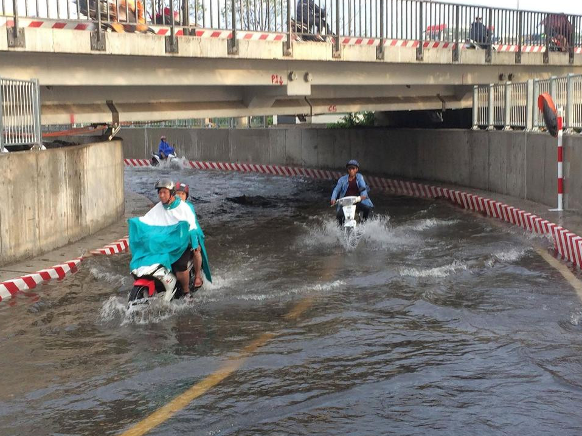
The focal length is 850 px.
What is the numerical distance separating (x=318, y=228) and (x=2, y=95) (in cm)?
803

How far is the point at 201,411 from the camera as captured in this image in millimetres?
6428

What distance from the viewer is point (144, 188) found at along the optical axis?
31111mm

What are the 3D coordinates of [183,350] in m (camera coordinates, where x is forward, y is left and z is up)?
(8.27, 1.04, -1.29)

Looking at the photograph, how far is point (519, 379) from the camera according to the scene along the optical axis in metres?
7.17

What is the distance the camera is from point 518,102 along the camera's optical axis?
74.6 feet

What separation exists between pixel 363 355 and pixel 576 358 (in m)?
1.93

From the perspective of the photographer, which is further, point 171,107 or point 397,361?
point 171,107

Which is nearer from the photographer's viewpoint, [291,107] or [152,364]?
[152,364]

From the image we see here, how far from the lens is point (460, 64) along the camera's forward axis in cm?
2499

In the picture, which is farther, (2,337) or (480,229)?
(480,229)

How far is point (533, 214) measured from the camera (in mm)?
17502

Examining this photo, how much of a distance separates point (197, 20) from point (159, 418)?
1425 cm

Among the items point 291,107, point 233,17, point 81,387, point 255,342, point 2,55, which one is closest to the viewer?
point 81,387

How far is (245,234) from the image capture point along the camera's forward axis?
18324mm

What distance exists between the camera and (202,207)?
2443 cm

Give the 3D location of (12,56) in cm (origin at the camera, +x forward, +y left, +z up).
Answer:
(1595, 526, 305)

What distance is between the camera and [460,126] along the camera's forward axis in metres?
30.3

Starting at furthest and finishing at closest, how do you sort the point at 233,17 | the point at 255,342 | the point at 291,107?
1. the point at 291,107
2. the point at 233,17
3. the point at 255,342

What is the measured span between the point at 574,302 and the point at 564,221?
6155 mm

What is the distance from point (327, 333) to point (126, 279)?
448 centimetres

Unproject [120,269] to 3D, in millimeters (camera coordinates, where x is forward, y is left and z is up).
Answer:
(12985, 2606, -796)

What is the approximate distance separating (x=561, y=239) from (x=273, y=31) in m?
9.10
